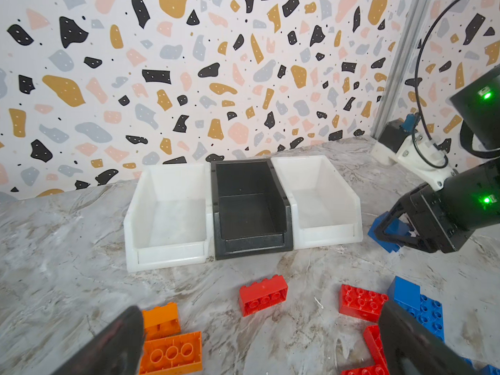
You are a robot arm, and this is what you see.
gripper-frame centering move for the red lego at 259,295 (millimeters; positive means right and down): (1, 172)
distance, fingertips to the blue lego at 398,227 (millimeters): 304
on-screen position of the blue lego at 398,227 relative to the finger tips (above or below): above
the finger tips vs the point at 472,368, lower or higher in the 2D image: higher
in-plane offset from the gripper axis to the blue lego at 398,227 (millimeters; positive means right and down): (194, 111)
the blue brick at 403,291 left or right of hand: right
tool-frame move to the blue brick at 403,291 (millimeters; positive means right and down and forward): (199, 182, 168)
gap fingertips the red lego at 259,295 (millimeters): 232
